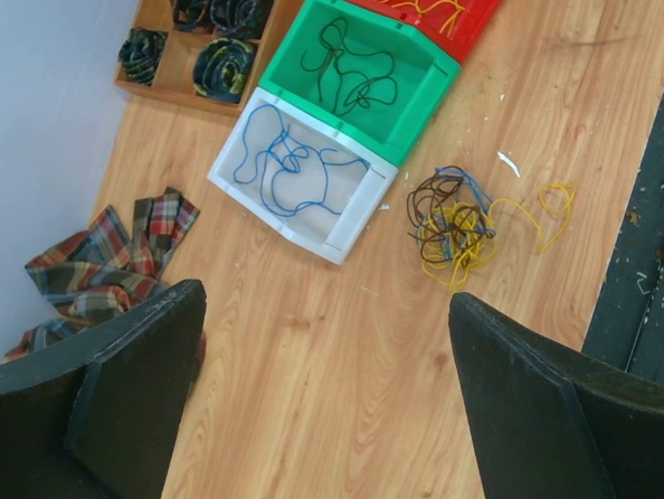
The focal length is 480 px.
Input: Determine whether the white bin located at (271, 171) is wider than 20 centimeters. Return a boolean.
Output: false
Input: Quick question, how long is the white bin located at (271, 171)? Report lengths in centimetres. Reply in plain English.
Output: I'd guess 18.4 centimeters.
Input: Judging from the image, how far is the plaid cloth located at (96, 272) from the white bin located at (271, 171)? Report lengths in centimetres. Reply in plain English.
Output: About 30.7 centimeters.
